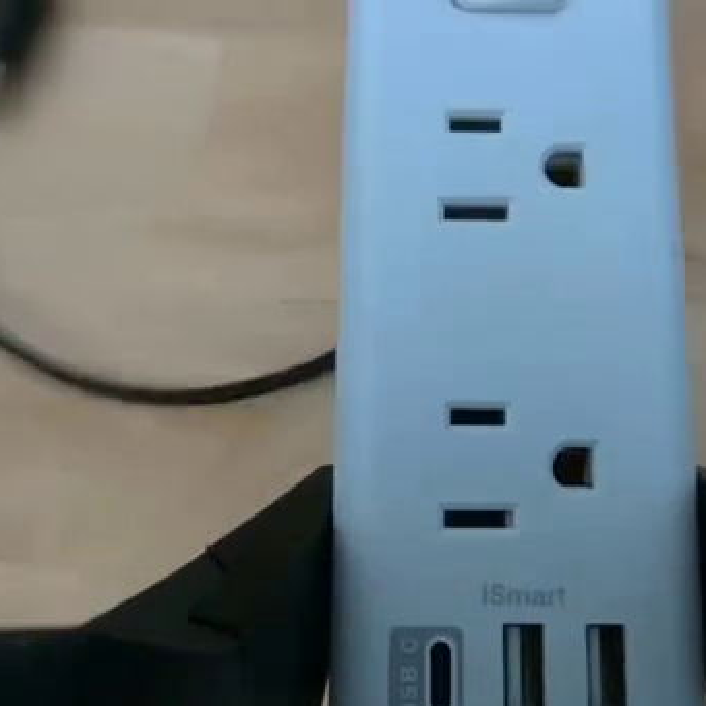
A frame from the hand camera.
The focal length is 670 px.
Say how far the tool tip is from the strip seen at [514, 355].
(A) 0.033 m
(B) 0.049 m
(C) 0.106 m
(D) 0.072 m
A
